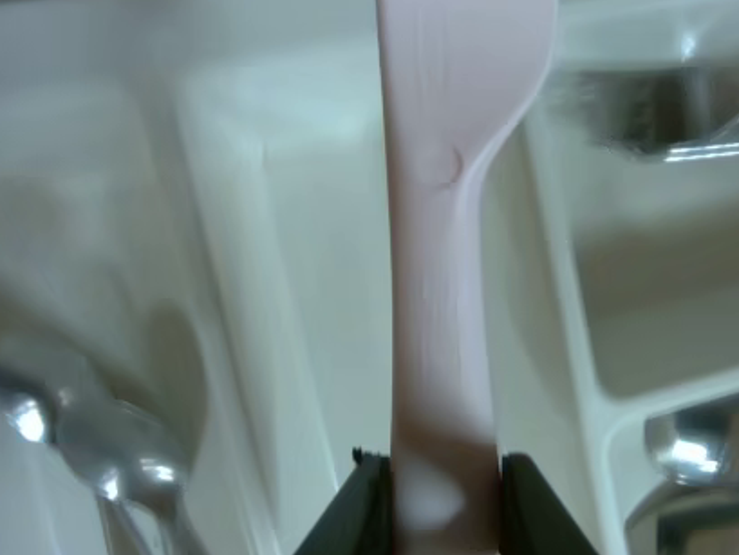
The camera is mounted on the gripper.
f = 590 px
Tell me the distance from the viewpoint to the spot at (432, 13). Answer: Close to 76mm.
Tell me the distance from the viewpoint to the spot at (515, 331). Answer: Close to 163mm.
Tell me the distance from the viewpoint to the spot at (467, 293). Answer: Close to 83mm.
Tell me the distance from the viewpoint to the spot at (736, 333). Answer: Close to 182mm.
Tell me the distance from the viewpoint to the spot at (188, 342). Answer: Close to 181mm.
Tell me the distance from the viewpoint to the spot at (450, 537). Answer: Close to 89mm.
